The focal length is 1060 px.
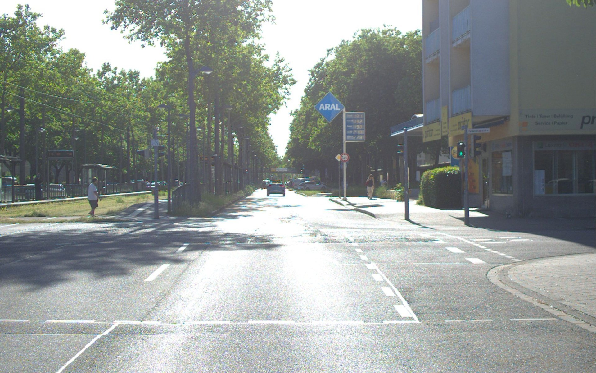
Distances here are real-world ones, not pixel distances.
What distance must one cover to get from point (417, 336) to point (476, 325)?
95 centimetres

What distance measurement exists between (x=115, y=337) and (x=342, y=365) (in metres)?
2.59

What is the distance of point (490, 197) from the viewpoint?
45634 mm

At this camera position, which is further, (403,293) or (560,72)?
(560,72)

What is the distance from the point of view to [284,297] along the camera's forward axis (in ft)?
44.3

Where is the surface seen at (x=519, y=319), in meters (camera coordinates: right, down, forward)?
(2.39, 1.45, 11.40)

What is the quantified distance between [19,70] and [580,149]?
3382 centimetres

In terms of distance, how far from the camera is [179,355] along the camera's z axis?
29.9 feet

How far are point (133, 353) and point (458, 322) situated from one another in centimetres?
368

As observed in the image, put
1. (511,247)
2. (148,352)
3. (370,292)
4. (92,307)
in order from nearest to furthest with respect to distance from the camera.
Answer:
1. (148,352)
2. (92,307)
3. (370,292)
4. (511,247)

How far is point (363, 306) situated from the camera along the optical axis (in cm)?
1254

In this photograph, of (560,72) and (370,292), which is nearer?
(370,292)

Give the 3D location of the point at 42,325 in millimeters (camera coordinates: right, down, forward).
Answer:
(-2573, 1438, 10780)

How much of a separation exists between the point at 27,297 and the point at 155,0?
3371 cm

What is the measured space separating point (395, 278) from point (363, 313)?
12.9 ft

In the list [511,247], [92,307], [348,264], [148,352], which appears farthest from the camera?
[511,247]

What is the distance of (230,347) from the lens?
957cm

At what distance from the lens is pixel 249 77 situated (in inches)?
2411

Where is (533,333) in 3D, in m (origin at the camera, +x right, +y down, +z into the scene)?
(2.32, 1.46, 10.42)

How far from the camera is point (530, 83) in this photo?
127ft

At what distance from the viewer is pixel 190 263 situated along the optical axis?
61.6ft

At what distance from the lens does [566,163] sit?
40534mm

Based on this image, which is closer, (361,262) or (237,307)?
(237,307)
